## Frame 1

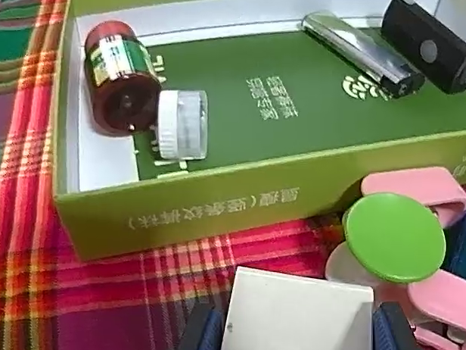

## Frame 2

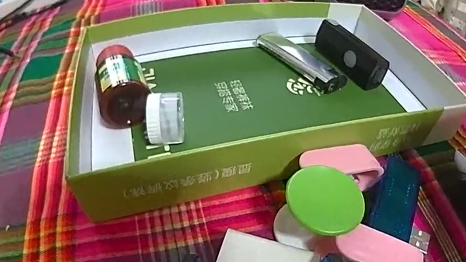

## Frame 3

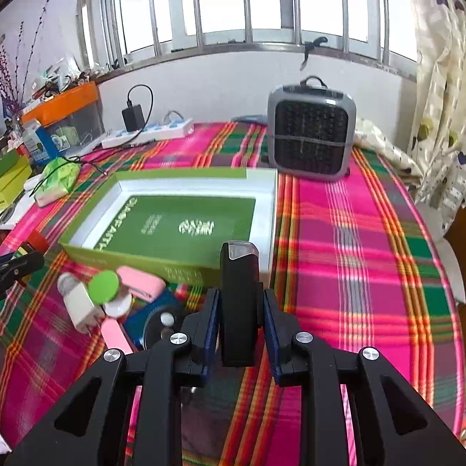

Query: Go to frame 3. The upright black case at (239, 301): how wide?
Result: Roughly 2 centimeters.
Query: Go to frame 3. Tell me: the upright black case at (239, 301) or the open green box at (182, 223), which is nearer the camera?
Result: The upright black case, by the look of it.
